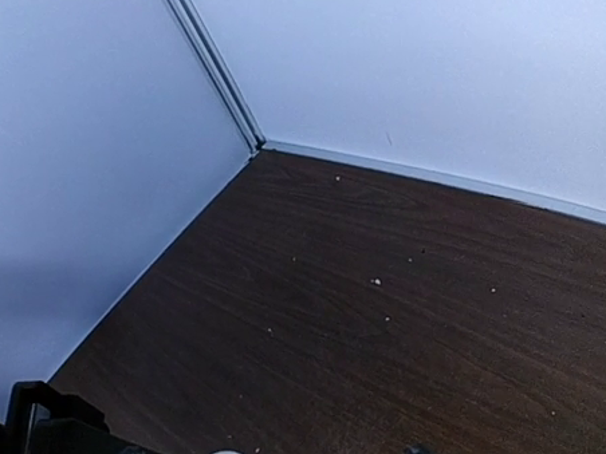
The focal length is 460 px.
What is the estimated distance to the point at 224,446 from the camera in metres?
0.449

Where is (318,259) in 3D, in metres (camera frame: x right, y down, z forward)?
(0.020, 0.042, 0.595)

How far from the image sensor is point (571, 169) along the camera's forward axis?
0.481 metres

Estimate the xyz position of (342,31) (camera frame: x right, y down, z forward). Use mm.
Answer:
(55, -258, 564)

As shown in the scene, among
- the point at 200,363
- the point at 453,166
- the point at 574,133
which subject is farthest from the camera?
the point at 453,166

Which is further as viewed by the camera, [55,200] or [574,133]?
[55,200]

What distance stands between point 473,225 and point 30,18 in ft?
2.194

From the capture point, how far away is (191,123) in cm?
78.5

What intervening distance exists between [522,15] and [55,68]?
615 millimetres

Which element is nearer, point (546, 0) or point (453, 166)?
point (546, 0)

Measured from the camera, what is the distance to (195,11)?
0.703 meters

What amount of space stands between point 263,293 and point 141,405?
8.51 inches

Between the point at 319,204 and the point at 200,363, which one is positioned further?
the point at 319,204

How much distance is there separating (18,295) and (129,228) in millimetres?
222

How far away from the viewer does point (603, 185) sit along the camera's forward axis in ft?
1.512

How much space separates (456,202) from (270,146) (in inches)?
15.19

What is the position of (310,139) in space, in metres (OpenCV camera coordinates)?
(0.014, -0.152, 0.789)

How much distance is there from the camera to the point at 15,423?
0.469 ft

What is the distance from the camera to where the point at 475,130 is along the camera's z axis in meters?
0.544

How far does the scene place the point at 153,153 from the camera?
0.740 m

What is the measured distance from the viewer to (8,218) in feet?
1.867

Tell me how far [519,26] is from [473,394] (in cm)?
37.2

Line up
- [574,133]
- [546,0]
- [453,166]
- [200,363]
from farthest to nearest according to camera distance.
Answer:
[453,166], [200,363], [574,133], [546,0]
